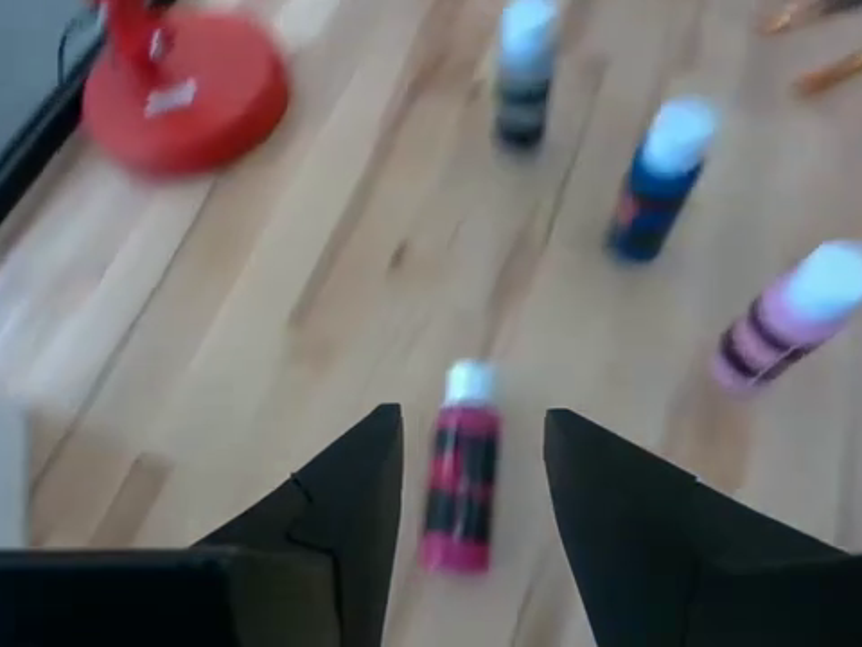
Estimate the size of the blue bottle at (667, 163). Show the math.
Real span ≈ 9.7 cm
Edges: (620, 258), (700, 98)
Span in the image = √((700 - 620)² + (258 - 98)²) = 179 px
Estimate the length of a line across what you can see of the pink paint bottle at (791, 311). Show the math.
Real span ≈ 3.1 cm
Edges: (771, 286), (817, 344)
Span in the image = √((817 - 771)² + (344 - 286)²) = 74 px
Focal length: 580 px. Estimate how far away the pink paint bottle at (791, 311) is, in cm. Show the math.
Distance = focal length × real span / span in the image = 580 × 3.1 / 74 = 24.3 cm
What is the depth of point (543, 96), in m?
0.34
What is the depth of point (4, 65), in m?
1.60
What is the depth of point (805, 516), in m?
0.28
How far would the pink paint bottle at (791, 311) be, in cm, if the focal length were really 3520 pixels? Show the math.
Distance = focal length × real span / span in the image = 3520 × 3.1 / 74 = 147.5 cm
